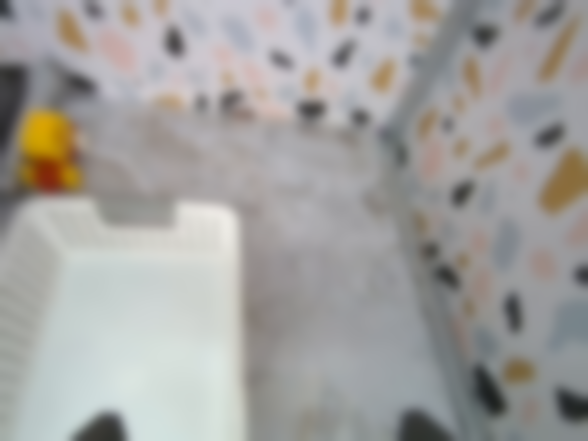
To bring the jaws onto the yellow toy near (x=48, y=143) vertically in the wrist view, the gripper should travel 4.6 centimeters up.
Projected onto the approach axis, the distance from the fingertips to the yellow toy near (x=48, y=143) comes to 30.5 centimeters.
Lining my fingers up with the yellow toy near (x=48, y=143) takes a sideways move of 25.7 centimeters left.
